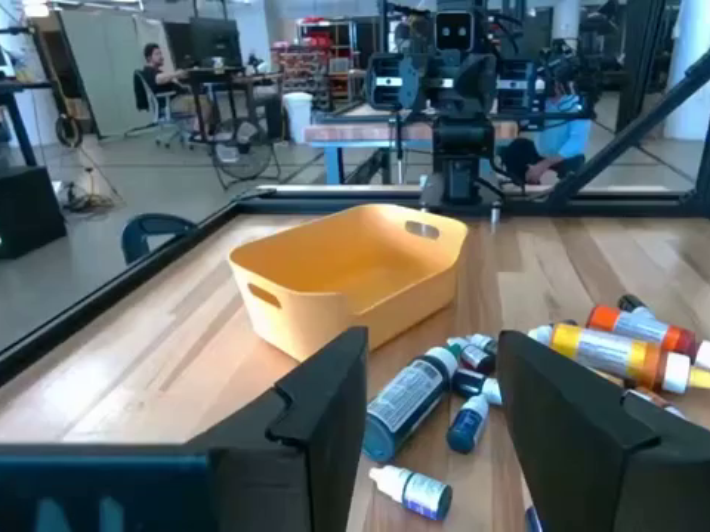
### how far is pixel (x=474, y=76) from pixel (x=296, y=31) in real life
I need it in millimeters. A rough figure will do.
4413

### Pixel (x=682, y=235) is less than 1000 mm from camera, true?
yes

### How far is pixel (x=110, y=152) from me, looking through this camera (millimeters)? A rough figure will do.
5257

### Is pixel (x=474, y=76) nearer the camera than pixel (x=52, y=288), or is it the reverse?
pixel (x=474, y=76)

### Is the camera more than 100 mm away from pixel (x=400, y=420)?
yes

